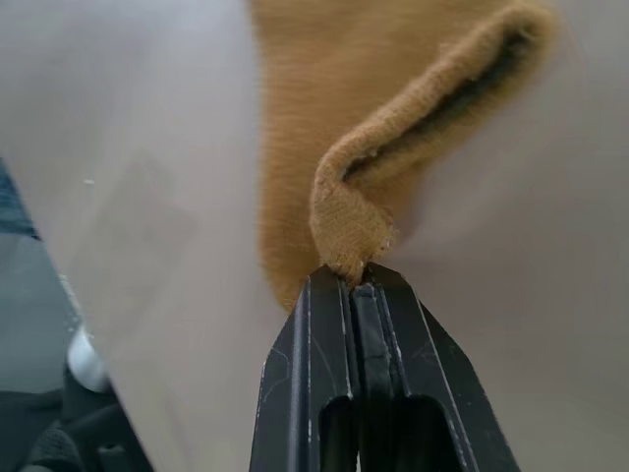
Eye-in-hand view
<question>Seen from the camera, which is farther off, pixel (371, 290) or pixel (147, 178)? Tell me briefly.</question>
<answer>Pixel (147, 178) is further away.</answer>
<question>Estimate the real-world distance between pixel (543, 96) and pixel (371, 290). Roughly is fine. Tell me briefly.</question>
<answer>Around 2in, point to point.</answer>
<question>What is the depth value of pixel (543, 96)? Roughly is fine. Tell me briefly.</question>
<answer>It's roughly 3in from the lens.</answer>
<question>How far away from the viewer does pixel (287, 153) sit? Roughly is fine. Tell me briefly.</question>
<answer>Estimated at 4in.</answer>
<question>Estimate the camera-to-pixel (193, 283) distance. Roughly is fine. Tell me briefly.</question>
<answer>Its depth is about 5in.</answer>
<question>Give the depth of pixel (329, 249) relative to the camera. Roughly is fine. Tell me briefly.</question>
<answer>3in, roughly.</answer>
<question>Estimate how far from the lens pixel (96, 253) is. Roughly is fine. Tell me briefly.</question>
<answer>It's 7in away.</answer>
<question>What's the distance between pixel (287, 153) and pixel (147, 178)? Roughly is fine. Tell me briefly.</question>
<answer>Straight line: 3in.</answer>
